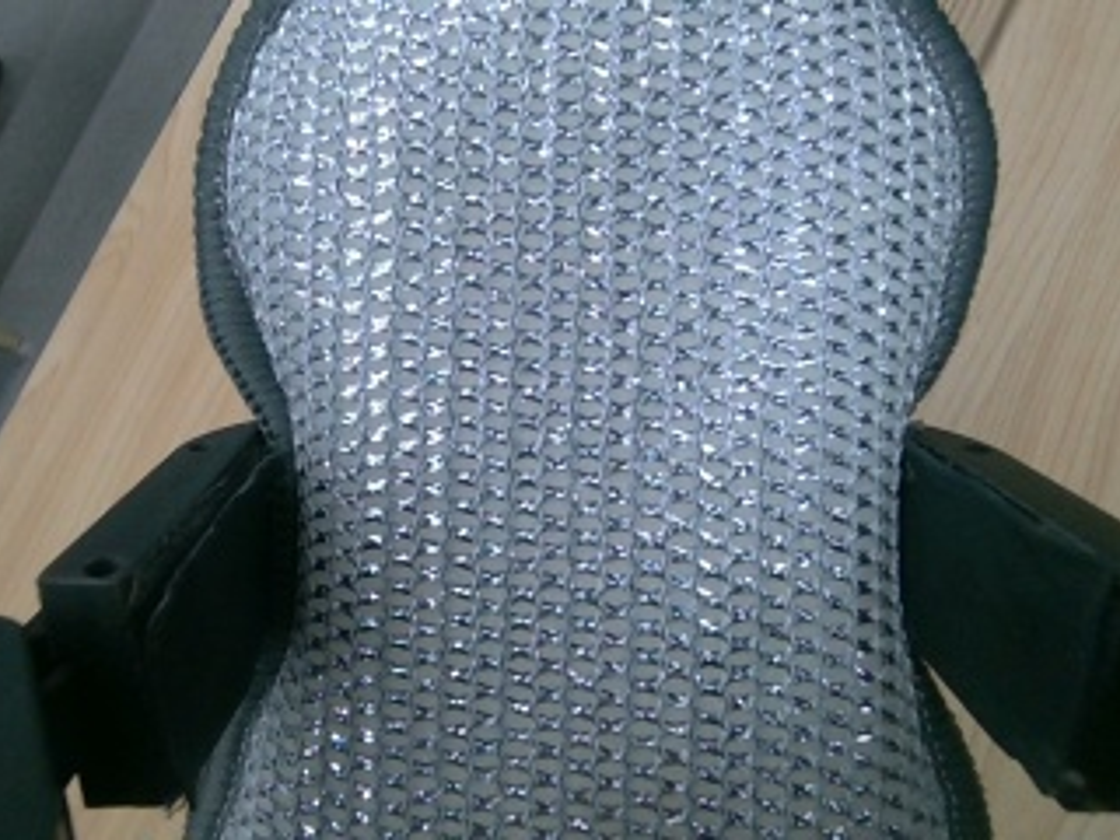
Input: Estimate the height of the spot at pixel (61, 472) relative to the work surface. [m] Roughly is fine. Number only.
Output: 0.00
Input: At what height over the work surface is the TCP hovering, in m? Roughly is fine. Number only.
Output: 0.17
